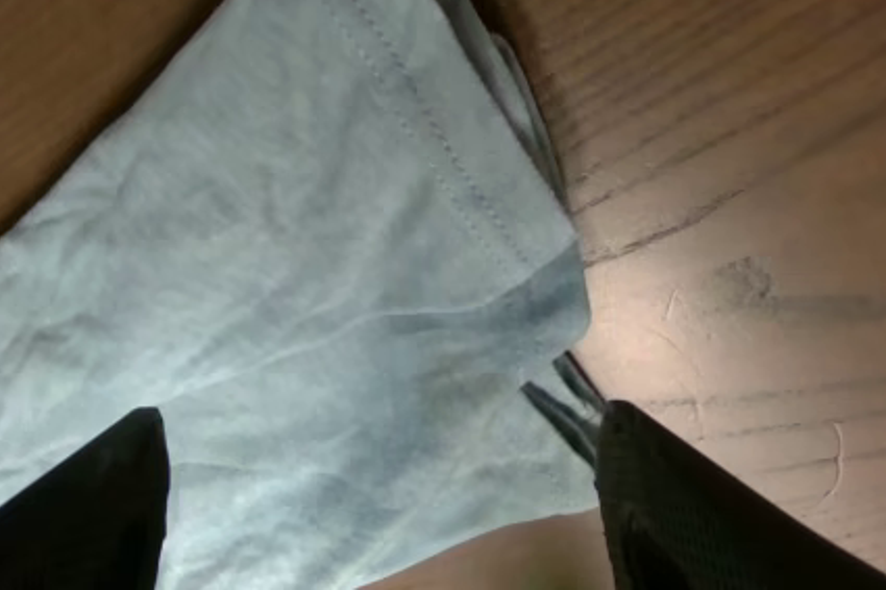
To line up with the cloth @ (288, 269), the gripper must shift left.
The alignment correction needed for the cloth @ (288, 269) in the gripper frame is 27 mm left and 30 mm down.
